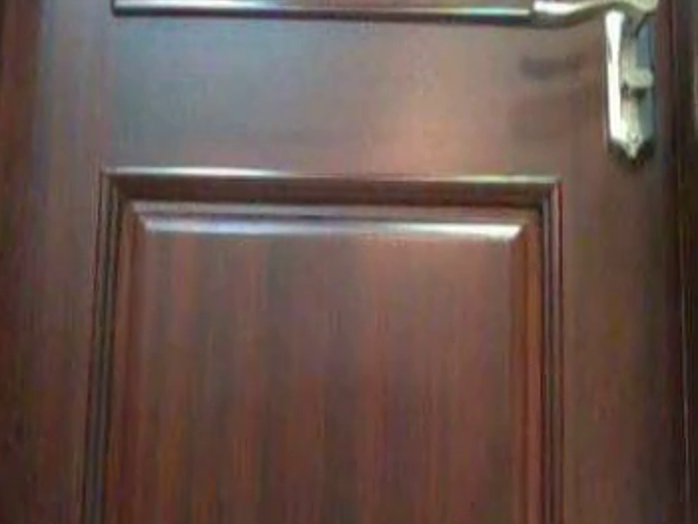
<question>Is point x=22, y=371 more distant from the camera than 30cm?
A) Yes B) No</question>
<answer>A)</answer>
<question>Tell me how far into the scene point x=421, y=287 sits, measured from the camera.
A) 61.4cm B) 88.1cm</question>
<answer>A)</answer>
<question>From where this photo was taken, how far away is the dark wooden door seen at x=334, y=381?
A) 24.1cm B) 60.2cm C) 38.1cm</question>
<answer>B)</answer>
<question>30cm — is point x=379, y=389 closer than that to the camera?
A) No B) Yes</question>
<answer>A)</answer>
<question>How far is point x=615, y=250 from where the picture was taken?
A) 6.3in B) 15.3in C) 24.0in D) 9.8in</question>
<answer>C)</answer>
